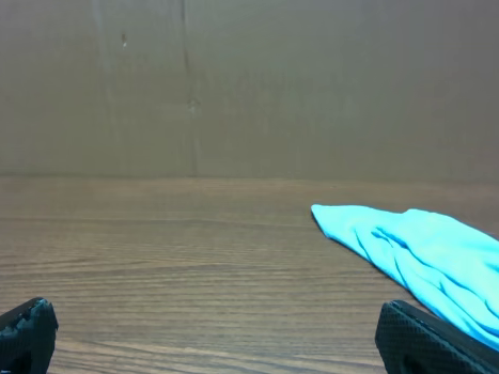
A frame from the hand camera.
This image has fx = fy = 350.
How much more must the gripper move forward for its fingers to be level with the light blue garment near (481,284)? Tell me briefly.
Estimated 19.8cm.
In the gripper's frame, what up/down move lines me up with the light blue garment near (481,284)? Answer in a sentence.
The gripper should go 15.2cm down.
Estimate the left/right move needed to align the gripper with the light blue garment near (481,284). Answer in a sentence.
It's 25.8cm right.
